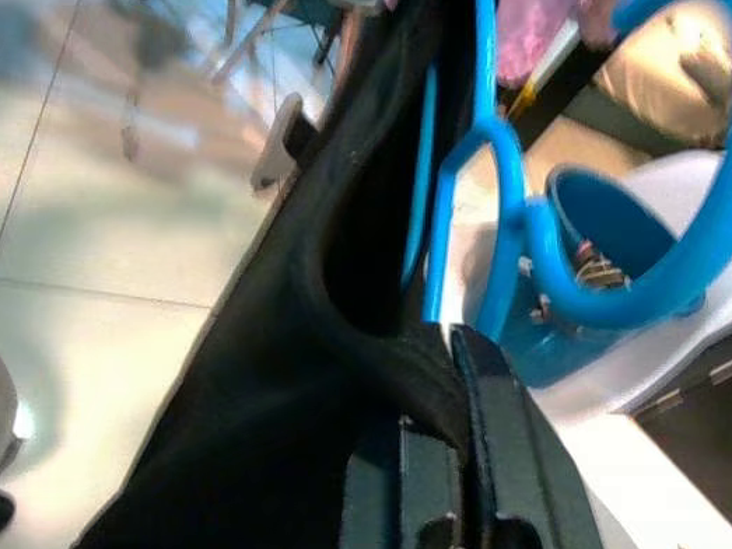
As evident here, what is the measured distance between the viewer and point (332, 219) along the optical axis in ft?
0.412

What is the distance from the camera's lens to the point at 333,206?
0.127 metres

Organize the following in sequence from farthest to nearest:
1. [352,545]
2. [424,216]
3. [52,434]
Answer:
1. [52,434]
2. [424,216]
3. [352,545]

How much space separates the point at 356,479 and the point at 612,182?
901 mm

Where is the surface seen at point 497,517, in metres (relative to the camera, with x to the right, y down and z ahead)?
(0.016, 0.029, 0.067)

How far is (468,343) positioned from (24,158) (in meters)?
1.402

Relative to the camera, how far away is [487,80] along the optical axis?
0.156 m

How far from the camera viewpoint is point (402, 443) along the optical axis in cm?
7.5

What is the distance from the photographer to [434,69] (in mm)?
149

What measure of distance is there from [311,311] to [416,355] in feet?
0.064

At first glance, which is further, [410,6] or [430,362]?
[410,6]

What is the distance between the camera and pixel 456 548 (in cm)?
7.1

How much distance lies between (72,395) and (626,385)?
0.862 meters

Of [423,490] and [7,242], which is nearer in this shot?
[423,490]

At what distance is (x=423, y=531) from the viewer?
66 millimetres

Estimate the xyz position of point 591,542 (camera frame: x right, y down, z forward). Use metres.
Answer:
(0.027, 0.032, 0.066)

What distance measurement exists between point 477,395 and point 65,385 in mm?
978

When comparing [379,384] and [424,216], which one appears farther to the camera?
[424,216]

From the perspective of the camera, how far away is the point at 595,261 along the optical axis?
788mm

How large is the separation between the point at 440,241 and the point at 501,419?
65 millimetres

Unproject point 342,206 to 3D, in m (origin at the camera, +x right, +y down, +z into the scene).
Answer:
(-0.005, -0.015, 0.128)

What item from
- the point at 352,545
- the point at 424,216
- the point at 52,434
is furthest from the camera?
the point at 52,434

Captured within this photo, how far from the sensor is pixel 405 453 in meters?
0.074
